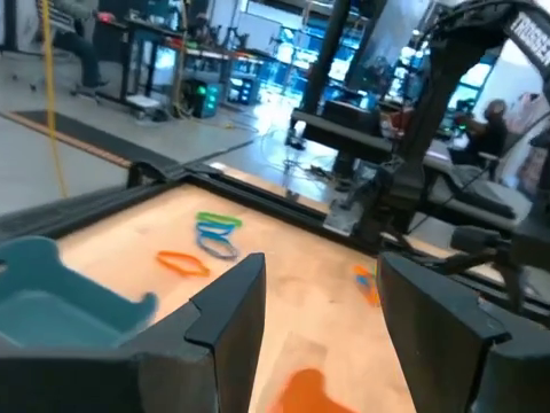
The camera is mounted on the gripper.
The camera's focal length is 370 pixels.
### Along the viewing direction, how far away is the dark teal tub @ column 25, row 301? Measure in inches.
13.8 in

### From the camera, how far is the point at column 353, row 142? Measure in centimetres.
100.1 cm

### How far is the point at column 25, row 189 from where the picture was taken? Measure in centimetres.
223.5 cm

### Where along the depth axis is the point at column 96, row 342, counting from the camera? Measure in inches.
13.1 in

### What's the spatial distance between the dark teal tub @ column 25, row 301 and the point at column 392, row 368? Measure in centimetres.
38.3 cm

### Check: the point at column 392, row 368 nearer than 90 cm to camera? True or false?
True

